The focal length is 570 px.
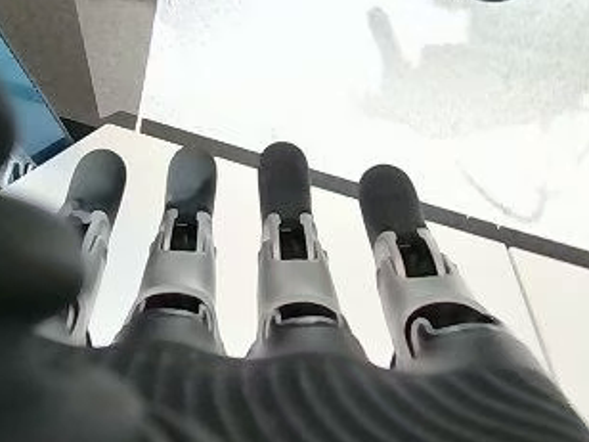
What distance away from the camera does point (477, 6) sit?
552 millimetres

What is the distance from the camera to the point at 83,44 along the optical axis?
2.057ft

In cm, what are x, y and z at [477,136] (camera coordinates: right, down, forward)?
(17.9, -8.6, 60.7)

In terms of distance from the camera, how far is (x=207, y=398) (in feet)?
0.22

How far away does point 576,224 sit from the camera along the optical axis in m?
0.63

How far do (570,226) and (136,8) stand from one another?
0.51 m

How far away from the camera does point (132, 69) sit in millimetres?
631

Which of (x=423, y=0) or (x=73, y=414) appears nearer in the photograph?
(x=73, y=414)

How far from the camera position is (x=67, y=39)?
62.7 cm

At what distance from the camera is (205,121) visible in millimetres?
647

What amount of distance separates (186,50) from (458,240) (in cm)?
34.7

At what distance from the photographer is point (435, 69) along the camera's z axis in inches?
22.98

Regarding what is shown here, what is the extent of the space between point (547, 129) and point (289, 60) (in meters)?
0.26

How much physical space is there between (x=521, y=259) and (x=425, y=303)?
1.754 ft

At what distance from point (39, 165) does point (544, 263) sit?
483 mm

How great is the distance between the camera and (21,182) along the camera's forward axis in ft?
1.43

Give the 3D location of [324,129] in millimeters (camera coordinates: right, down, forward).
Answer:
(31, -101, 630)

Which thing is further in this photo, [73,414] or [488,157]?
[488,157]

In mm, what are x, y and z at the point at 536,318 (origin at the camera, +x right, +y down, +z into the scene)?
(187, 75, 502)

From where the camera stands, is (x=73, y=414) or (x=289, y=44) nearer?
(x=73, y=414)

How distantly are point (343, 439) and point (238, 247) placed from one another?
408mm
